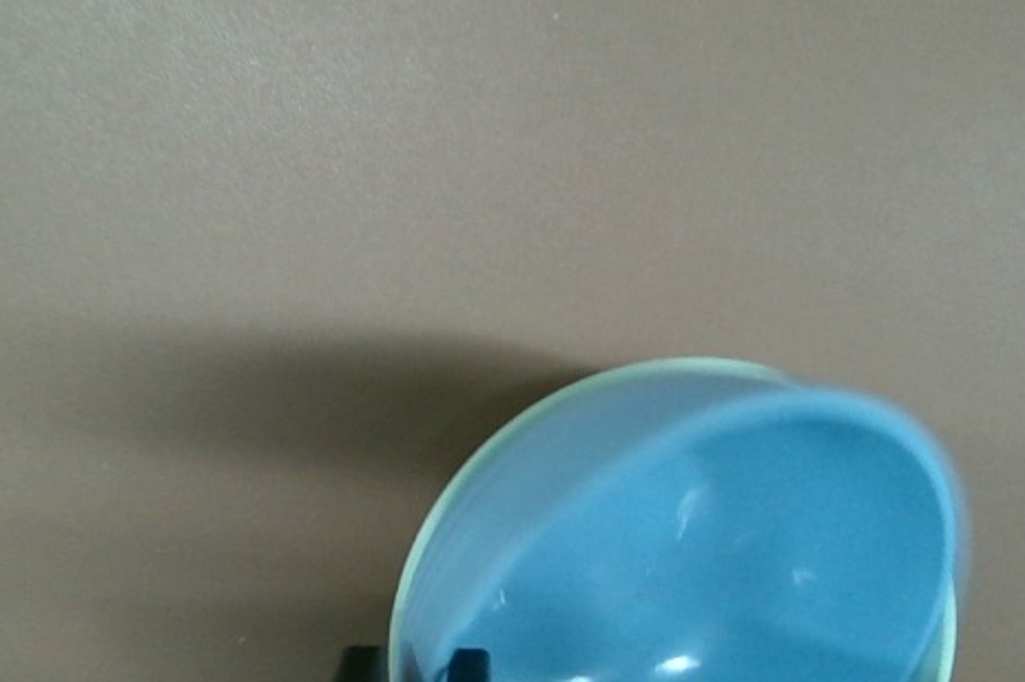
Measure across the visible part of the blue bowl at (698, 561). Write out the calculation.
Physical span ≈ 11.8 cm
Opposite edges: (395, 610), (955, 610)
Span in pixels = 955 - 395 = 560 px
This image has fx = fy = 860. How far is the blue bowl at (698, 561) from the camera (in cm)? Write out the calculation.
Depth = focal length · physical span / span in pixels = 860 · 11.8 / 560 = 18.1 cm
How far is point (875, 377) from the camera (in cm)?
25.3
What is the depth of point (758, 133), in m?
0.234
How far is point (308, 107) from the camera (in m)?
0.217
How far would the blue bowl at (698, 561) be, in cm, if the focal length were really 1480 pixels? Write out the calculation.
Depth = focal length · physical span / span in pixels = 1480 · 11.8 / 560 = 31.2 cm
